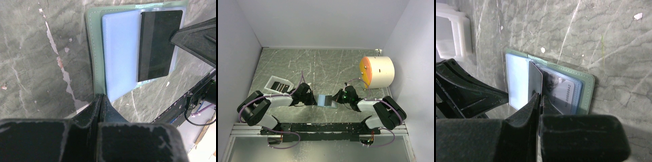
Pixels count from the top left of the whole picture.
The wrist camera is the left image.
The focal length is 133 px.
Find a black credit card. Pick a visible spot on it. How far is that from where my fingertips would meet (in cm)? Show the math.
Where the fingertips would meet: at (108, 98), depth ~ 14.9 cm
Black credit card: at (157, 44), depth ~ 16.3 cm
Ahead = object depth - fingertip depth = 16.3 - 14.9 = 1.4 cm
Right of the fingertips ~ 6.0 cm
Down from the fingertips ~ -6.5 cm
Total distance = sqrt(ahead**2 + right**2 + down**2) = sqrt(1.4**2 + 6.0**2 + (-6.5)**2) = 9.0 cm
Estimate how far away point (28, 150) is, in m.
0.030
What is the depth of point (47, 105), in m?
0.121
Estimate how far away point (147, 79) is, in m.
0.182
